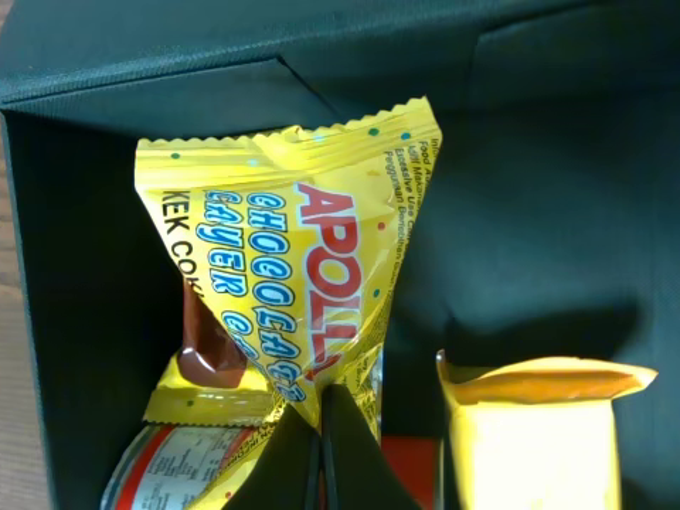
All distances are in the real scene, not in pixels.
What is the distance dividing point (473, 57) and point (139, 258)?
0.12 metres

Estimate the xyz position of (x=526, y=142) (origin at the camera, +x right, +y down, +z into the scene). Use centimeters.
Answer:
(6.2, -3.8, 15.7)

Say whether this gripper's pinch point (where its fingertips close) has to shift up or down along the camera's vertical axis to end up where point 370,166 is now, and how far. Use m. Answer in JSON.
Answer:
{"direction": "up", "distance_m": 0.051}

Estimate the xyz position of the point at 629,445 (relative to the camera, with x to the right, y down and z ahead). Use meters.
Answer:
(0.098, 0.064, 0.160)

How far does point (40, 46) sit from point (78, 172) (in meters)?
0.04

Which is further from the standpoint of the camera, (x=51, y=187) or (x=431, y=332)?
(x=431, y=332)

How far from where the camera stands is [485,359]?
0.549 ft

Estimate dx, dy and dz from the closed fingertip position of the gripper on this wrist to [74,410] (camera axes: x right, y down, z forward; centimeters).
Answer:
(-7.1, 1.0, 3.3)

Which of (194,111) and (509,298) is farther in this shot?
(509,298)

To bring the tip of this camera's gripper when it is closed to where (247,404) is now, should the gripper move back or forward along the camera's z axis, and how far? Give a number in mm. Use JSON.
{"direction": "forward", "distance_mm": 62}

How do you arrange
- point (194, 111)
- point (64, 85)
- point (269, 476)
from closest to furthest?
point (269, 476) → point (64, 85) → point (194, 111)

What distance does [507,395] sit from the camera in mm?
144

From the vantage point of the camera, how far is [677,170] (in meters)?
0.15

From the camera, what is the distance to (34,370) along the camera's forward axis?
0.385 ft

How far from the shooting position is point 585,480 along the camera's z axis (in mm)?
138

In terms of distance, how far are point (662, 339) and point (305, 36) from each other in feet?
0.48

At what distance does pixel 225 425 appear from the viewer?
0.15 m

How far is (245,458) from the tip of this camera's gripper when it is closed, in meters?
0.06

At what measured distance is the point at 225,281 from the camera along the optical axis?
8.1 centimetres

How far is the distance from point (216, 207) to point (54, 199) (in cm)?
7.5

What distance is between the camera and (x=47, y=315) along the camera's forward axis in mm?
121

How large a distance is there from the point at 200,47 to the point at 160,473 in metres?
0.12

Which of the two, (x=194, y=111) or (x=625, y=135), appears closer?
(x=194, y=111)

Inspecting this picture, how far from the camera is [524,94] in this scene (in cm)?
14.1

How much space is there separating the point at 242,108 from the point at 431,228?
0.08 m

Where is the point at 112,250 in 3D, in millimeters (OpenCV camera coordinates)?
(-74, -2, 146)

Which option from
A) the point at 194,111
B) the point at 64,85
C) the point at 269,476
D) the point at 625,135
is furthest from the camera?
the point at 625,135
